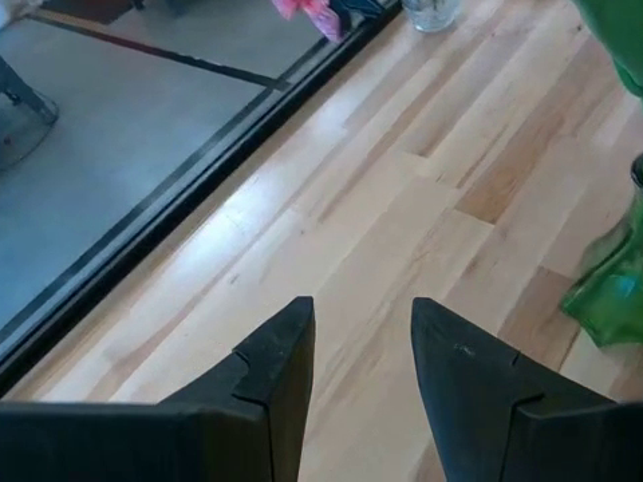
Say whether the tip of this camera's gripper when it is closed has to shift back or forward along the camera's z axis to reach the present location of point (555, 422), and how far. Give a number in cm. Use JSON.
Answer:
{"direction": "back", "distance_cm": 5.7}

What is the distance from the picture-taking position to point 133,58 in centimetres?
294.8

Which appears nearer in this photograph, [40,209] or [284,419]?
[284,419]

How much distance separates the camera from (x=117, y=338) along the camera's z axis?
1.281ft

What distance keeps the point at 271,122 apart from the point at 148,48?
299.0cm

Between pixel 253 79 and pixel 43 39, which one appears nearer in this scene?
pixel 253 79

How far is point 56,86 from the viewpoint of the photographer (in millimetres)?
2973

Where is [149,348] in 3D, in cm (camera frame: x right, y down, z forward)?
(-14.8, 9.3, 37.4)

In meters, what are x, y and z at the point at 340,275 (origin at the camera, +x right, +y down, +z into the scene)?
(0.016, 0.029, 0.364)

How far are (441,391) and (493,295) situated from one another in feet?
0.827

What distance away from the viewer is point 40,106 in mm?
2646

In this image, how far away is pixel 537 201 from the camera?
0.353m

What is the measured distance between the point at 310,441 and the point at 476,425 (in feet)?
0.805

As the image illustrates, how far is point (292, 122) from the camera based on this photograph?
51.0 centimetres

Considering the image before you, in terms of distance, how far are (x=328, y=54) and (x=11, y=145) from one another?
9.111 ft

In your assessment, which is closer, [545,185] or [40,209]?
[545,185]

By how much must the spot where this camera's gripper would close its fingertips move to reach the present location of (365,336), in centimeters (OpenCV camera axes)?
(2.1, 5.2, 21.6)

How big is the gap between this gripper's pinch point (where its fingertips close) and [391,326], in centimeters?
22.3

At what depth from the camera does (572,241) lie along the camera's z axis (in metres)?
0.323

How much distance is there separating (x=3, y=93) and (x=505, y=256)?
3.411 metres

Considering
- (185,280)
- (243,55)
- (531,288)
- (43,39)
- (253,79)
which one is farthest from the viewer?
(43,39)

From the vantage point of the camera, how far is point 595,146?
0.370 m

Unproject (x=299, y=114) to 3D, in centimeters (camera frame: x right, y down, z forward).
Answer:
(-2.6, -15.0, 51.6)

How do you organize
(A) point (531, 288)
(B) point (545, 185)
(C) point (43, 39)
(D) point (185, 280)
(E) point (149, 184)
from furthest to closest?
(C) point (43, 39)
(E) point (149, 184)
(D) point (185, 280)
(B) point (545, 185)
(A) point (531, 288)

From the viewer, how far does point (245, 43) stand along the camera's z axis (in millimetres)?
2669

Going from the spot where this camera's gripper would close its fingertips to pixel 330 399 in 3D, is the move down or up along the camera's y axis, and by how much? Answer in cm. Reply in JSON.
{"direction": "down", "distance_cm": 9.1}

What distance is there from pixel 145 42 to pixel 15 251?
1.814 meters
